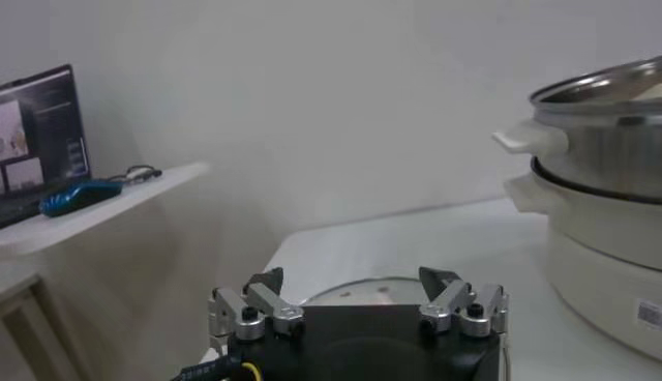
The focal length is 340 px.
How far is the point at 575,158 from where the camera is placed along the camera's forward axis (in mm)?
271

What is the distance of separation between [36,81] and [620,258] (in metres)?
1.008

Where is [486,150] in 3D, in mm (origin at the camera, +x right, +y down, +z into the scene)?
(291, -82, 647)

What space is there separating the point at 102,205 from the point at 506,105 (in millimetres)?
662

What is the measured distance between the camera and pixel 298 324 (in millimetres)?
155

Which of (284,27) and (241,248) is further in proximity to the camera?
(241,248)

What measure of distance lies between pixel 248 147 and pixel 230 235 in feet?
0.724

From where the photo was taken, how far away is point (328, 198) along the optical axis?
733mm

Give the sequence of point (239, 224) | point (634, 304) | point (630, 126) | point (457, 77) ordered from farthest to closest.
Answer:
point (239, 224), point (457, 77), point (634, 304), point (630, 126)

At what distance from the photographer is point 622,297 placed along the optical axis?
0.883ft

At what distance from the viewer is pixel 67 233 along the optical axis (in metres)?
0.369

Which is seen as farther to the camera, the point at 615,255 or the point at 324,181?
the point at 324,181

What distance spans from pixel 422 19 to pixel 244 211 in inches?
21.01

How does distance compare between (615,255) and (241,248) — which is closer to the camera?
(615,255)

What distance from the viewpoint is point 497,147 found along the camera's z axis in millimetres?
642

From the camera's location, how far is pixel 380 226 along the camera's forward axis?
26.90 inches

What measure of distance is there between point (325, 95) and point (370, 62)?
10.6 centimetres

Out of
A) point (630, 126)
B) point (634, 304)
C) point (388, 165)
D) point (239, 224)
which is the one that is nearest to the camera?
point (630, 126)

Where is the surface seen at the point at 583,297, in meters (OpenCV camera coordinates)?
(0.231, 0.096, 0.311)

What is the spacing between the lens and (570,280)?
32.4 cm

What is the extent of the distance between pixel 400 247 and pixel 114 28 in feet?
2.390

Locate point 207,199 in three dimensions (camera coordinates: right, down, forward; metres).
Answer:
(-0.293, 0.013, 0.784)

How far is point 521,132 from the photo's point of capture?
31.0cm
